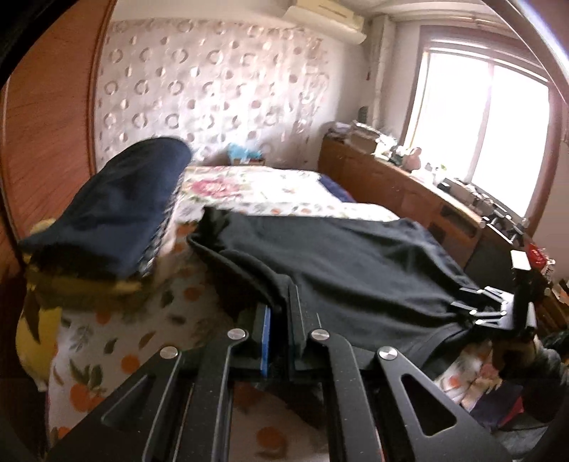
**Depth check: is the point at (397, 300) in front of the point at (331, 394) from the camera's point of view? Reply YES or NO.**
NO

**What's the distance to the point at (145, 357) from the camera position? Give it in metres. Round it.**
About 0.15 m

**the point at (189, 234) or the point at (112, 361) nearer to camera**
The point at (112, 361)

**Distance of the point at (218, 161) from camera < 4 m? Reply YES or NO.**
YES

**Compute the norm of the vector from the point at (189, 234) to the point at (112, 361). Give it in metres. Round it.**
About 0.21 m

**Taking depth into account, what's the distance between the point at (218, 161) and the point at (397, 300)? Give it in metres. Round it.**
About 2.01 m

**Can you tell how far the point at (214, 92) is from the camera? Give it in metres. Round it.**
About 1.54 m

